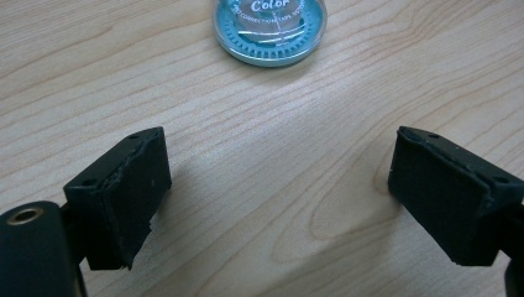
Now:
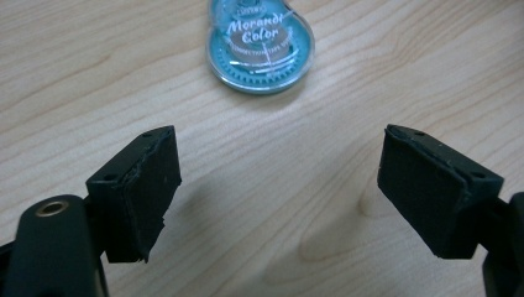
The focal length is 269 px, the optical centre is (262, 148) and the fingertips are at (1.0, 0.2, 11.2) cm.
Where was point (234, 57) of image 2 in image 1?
[242, 27]
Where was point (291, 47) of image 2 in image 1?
[301, 19]
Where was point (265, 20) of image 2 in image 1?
out of view
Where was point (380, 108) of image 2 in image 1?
[395, 83]
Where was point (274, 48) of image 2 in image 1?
[285, 17]
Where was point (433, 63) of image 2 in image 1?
[450, 40]
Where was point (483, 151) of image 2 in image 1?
[506, 129]
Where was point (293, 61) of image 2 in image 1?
[304, 33]
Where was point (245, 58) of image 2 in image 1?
[254, 27]
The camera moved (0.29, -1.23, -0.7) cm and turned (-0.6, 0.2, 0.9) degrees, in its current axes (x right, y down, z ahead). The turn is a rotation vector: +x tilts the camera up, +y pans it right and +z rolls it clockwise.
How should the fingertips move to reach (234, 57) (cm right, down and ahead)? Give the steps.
Same point in image 1: (242, 27)
Lens distortion: small
Corrected for the turn = (242, 27) rotated by (0.6, -0.2, -0.9) degrees = (239, 24)
Shift in y = 24 - 57 = -33 px
Pixels from centre = 24 - 148 = -124 px
Depth = (focal length * move down - pixels from centre * move ahead) / shift = (269 * (-1.23) - (-124) * (-0.7)) / (-33) = (-330.87 - 86.8) / (-33) = -417.67 / (-33) = 12.7 cm
Right of the camera = (x - centre x) * depth / focal length = (234 - 262) * 12.7 / 269 = -1.3 cm
Down from the camera = (y - centre y) * depth / focal length = (57 - 148) * 12.7 / 269 = -4.3 cm
Offset = (right, down, depth) - fingertips = (-1.3, -4.3, 12.7) - (1.0, 0.2, 11.2) = (-2.3, -4.5, 1.5) cm
Would the fingertips close on that exact spot? no
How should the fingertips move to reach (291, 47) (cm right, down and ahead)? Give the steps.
Same point in image 1: (301, 19)
Lens distortion: small
Corrected for the turn = (301, 19) rotated by (0.6, -0.2, -0.9) degrees = (298, 15)
Shift in y = 15 - 47 = -32 px
Pixels from centre = 15 - 148 = -133 px
Depth = (focal length * move down - pixels from centre * move ahead) / shift = (269 * (-1.23) - (-133) * (-0.7)) / (-32) = (-330.87 - 93.1) / (-32) = -423.97 / (-32) = 13.2 cm
Right of the camera = (x - centre x) * depth / focal length = (291 - 262) * 13.2 / 269 = 1.4 cm
Down from the camera = (y - centre y) * depth / focal length = (47 - 148) * 13.2 / 269 = -5.0 cm
Offset = (right, down, depth) - fingertips = (1.4, -5.0, 13.2) - (1.0, 0.2, 11.2) = (0.4, -5.2, 2.0) cm
Would the fingertips close on that exact spot? no
